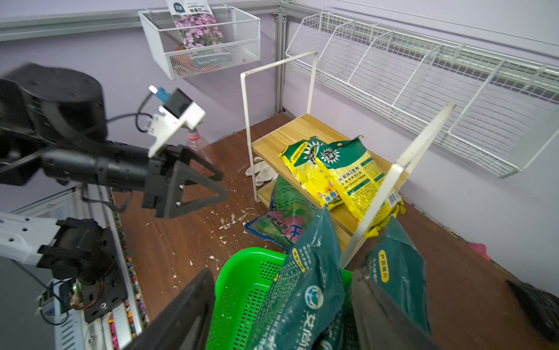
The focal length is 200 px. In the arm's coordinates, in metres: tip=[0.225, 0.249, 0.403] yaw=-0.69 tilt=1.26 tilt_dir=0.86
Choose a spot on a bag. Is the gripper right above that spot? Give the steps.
Bag: pixel (297, 156)
Spot straight below the gripper: (274, 329)
Offset right in the image: about 0.036 m
Offset up in the image: about 0.250 m
Image right, in the arm's axes = (cos(yaw), sin(yaw)) = (cos(-0.69), sin(-0.69)) = (0.771, -0.637)
Image up, in the arm's axes = (-sin(yaw), cos(yaw)) = (0.637, 0.771)
Move = offset right * image right + offset up * image up = 0.036 * (0.771, -0.637) + 0.250 * (0.637, 0.771) = (0.187, 0.170) m
Target = tip + move = (0.225, 0.249) + (0.187, 0.170) = (0.412, 0.419) m
Length of the move = sqrt(0.187^2 + 0.170^2) = 0.253 m
Lined up (within 0.02 m)? 0.253 >= 0.02, so no
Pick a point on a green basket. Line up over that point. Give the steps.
Green basket: pixel (249, 271)
Spot straight below the gripper: (274, 329)
Offset right in the image: about -0.053 m
Offset up in the image: about 0.125 m
Image right, in the arm's axes = (cos(yaw), sin(yaw)) = (cos(-0.69), sin(-0.69)) = (0.771, -0.637)
Image up, in the arm's axes = (-sin(yaw), cos(yaw)) = (0.637, 0.771)
Move = offset right * image right + offset up * image up = -0.053 * (0.771, -0.637) + 0.125 * (0.637, 0.771) = (0.039, 0.130) m
Target = tip + move = (0.225, 0.249) + (0.039, 0.130) = (0.264, 0.379) m
Length of the move = sqrt(0.039^2 + 0.130^2) = 0.136 m
Lined up to begin with (within 0.02 m)? 0.136 >= 0.02, so no
